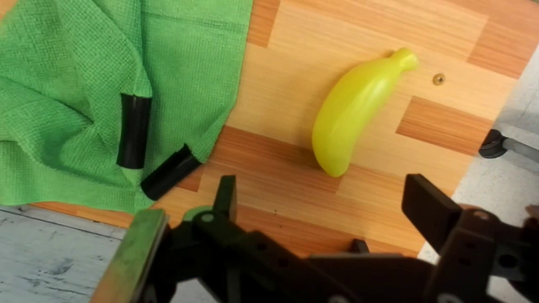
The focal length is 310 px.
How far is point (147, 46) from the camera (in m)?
0.206
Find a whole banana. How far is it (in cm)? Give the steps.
Position in the image: (358, 118)
Edges: (317, 161), (388, 56)
Size in pixels = √((388 - 317)² + (161 - 56)²) = 127 px
Actual size ≈ 8.1 cm
Distance = focal length × actual size / size in pixels = 310 × 8.1 / 127 = 19.8 cm
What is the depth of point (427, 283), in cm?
7.6
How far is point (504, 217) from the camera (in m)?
0.927
